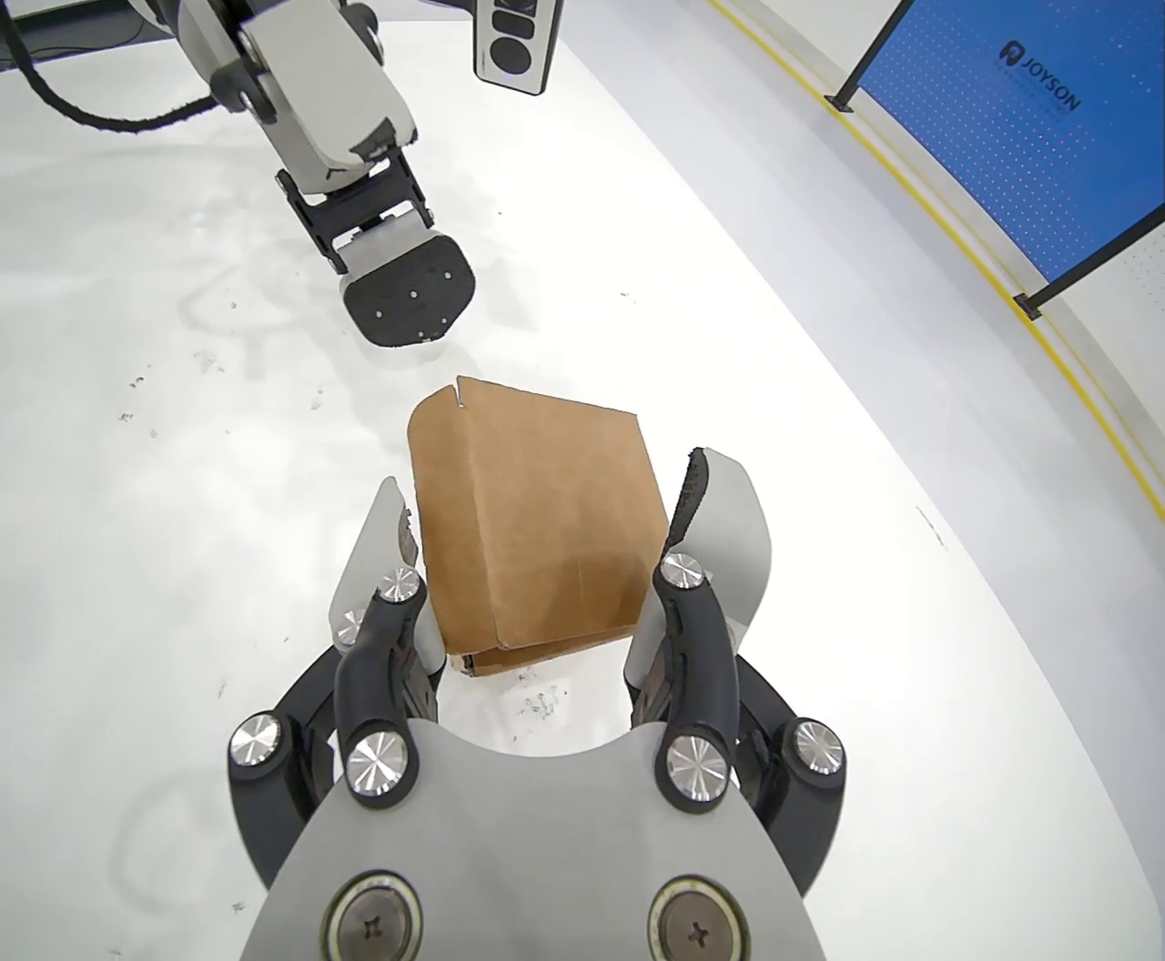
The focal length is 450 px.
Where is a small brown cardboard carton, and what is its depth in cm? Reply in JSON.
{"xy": [540, 509], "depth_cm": 12.7}
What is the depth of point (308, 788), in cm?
7.0
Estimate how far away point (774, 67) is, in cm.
202.8
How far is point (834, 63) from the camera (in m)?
1.93
